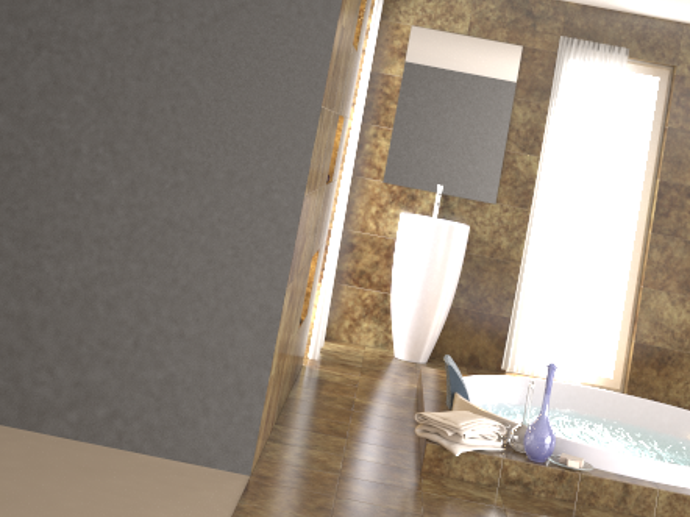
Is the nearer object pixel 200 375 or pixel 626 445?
pixel 200 375

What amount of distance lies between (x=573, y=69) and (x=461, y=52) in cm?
77

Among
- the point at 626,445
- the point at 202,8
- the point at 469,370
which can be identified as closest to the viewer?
the point at 202,8

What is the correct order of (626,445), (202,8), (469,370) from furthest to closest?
(469,370), (626,445), (202,8)

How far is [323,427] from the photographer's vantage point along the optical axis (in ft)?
21.7

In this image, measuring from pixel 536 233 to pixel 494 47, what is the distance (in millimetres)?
1266

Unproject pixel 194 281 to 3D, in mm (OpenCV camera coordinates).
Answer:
(-588, 78, 5460)

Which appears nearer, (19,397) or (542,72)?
(19,397)

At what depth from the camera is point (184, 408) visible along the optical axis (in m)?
5.50

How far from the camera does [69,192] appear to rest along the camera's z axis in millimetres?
5452

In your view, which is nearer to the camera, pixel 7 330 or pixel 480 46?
pixel 7 330

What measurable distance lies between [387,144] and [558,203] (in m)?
1.20

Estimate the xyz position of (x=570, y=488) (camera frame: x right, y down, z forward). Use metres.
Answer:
(0.96, 0.94, 6.08)

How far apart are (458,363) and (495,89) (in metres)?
1.81

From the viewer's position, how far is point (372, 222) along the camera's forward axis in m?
9.24

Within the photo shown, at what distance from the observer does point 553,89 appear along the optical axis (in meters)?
9.07

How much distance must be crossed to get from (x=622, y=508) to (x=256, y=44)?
2.51 m

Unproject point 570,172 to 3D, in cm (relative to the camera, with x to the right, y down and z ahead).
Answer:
(151, -57, 912)

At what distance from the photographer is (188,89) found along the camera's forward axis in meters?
5.40

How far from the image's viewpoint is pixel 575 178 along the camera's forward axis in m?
9.13

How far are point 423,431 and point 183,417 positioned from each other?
3.92 ft

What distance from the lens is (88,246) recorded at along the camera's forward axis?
215 inches

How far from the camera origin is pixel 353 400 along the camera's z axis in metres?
7.37
